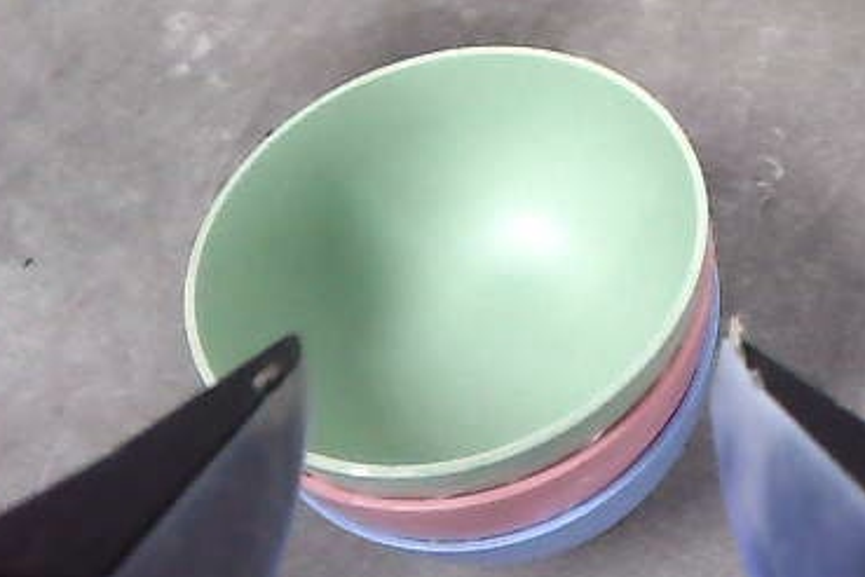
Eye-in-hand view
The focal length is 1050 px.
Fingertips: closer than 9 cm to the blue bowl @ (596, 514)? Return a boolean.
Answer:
false
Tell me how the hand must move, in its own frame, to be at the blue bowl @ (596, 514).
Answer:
Right: 21 mm / down: 108 mm / forward: 101 mm.
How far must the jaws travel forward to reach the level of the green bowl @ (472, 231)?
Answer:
Roughly 209 mm.
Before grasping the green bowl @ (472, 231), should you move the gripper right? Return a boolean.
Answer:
false
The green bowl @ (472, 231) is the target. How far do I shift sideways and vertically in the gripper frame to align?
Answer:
Left: 13 mm / down: 80 mm.
